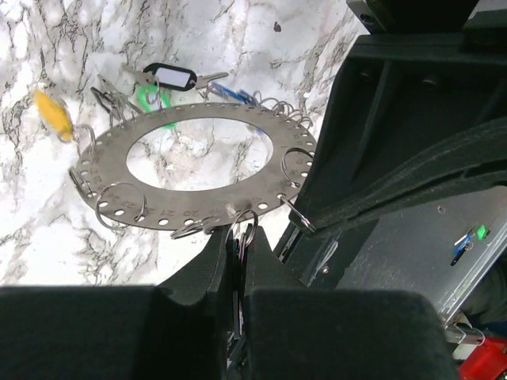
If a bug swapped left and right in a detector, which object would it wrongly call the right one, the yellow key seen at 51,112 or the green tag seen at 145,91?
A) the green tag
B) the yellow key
B
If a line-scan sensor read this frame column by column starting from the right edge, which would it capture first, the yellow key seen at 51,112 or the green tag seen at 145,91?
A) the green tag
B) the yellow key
A
